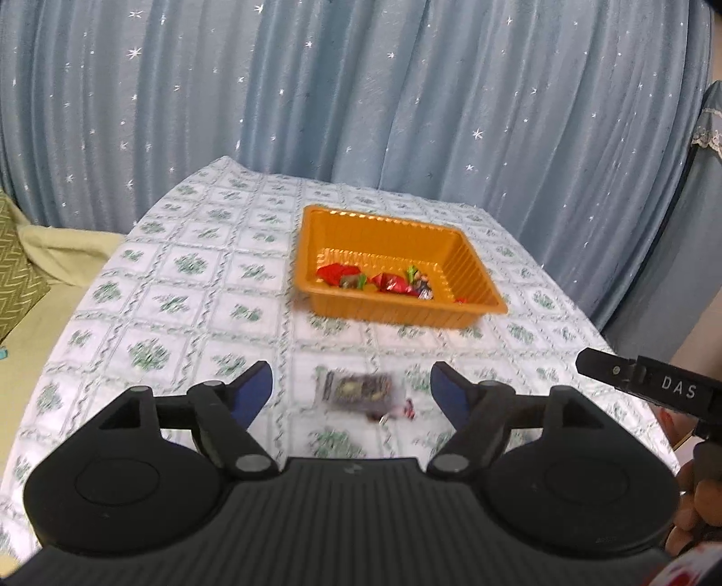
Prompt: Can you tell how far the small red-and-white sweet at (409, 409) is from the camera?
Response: 32.7 centimetres

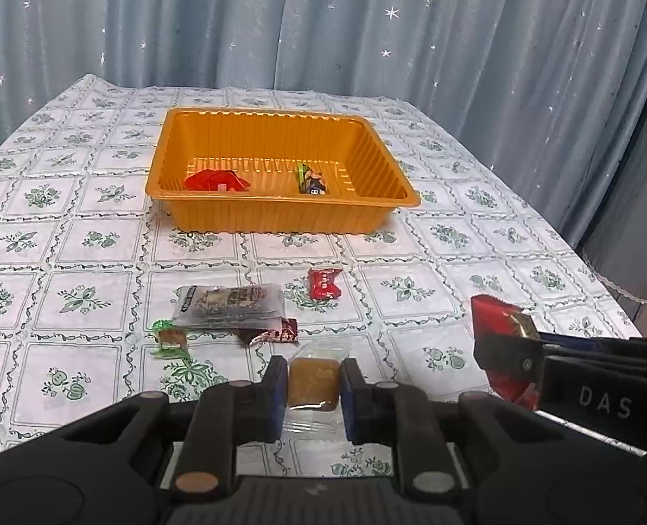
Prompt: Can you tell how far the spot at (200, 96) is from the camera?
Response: 73.2 centimetres

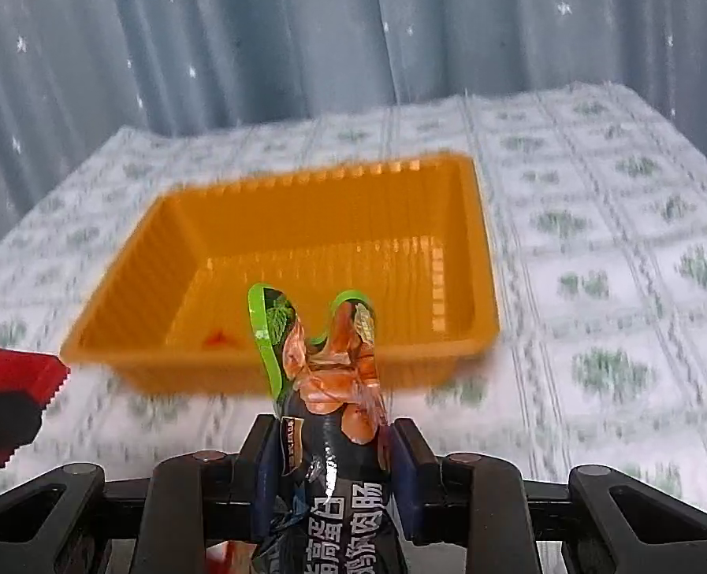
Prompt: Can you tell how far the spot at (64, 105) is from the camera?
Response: 86.7 centimetres

